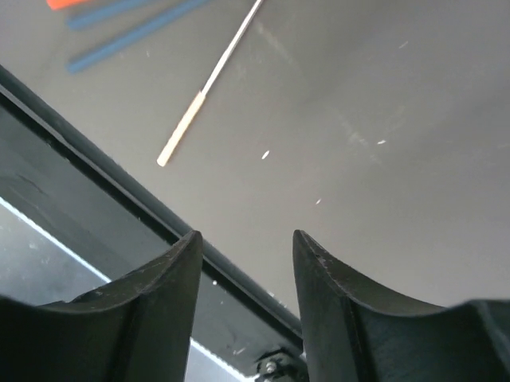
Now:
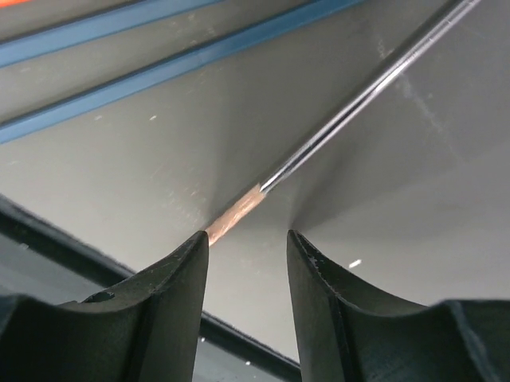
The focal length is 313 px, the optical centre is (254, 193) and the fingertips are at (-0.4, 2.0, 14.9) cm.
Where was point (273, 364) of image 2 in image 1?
[236, 288]
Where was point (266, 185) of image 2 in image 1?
[204, 89]
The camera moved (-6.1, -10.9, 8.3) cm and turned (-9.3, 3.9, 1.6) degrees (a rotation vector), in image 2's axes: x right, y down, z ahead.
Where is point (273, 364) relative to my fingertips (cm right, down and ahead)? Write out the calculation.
Match in image 1: (236, 288)
Lens distortion: small
With the camera's turn undone = (236, 288) rotated by (9.3, -3.9, -1.6) degrees = (217, 236)
Shift in y = 236 − 364 = -128 px
Pixels from centre = 236 − 193 = 43 px
Depth = (focal length × move down − pixels from centre × move ahead) ÷ shift = (313 × (-10.9) − 43 × 8.3) ÷ (-128) = (-3411.7 − 356.9) ÷ (-128) = -3768.6 ÷ (-128) = 29.4 cm
Right of the camera ≈ 1.8 cm
Down from the camera ≈ 16.2 cm
From the fingertips = (right, down, depth) − fingertips = (1.8, 16.2, 29.4) − (-0.4, 2.0, 14.9) = (2.2, 14.2, 14.5) cm
Between the fingers? no
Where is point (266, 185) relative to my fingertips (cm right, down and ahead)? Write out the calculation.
Match in image 1: (204, 89)
Lens distortion: small
With the camera's turn undone = (204, 89) rotated by (9.3, -3.9, -1.6) degrees = (173, 29)
Shift in y = 29 − 185 = -156 px
Pixels from centre = 29 − 193 = -164 px
Depth = (focal length × move down − pixels from centre × move ahead) ÷ shift = (313 × (-10.9) − (-164) × 8.3) ÷ (-156) = (-3411.7 − (-1361.2)) ÷ (-156) = -2050.5 ÷ (-156) = 13.1 cm
Right of the camera = (x − centre x) × depth ÷ focal length = (266 − 254) × 13.1 ÷ 313 = 0.5 cm
Down from the camera = (y − centre y) × depth ÷ focal length = (185 − 193) × 13.1 ÷ 313 = -0.3 cm
From the fingertips = (right, down, depth) − fingertips = (0.5, -0.3, 13.1) − (-0.4, 2.0, 14.9) = (0.9, -2.3, -1.8) cm
Between the fingers? no
